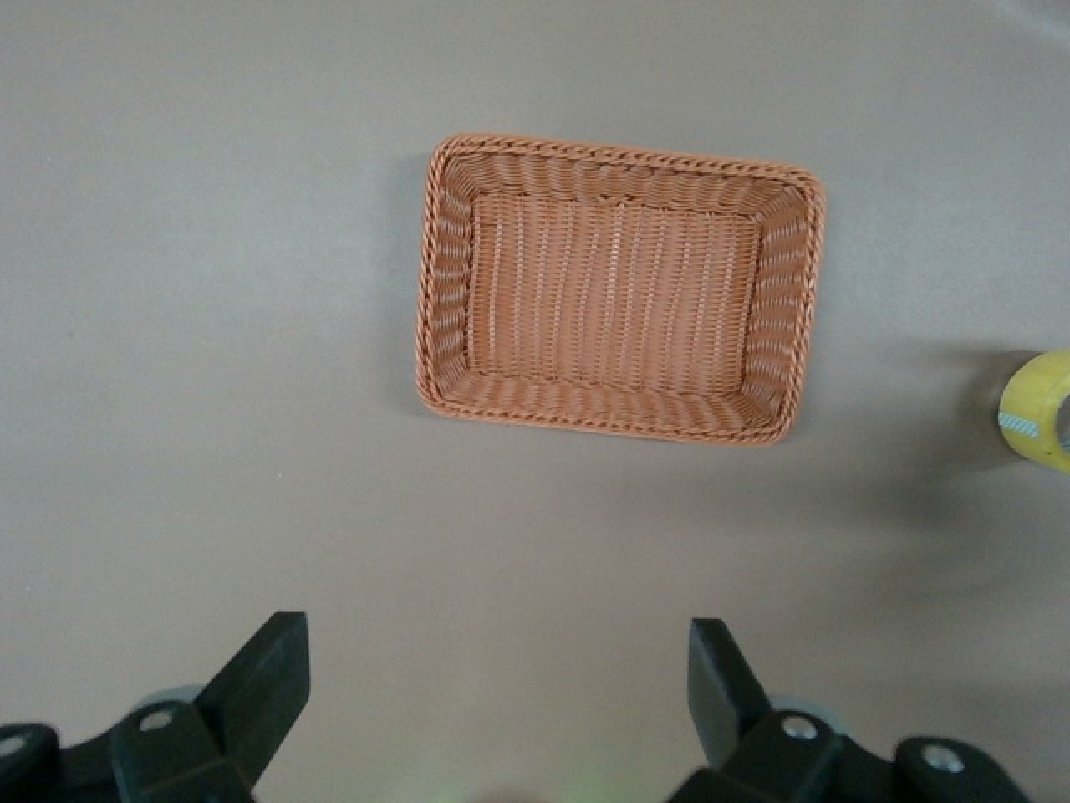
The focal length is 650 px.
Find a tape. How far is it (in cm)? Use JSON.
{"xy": [1034, 405], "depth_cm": 58.5}
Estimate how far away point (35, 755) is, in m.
0.095
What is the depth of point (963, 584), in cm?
66.3
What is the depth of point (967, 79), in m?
0.591
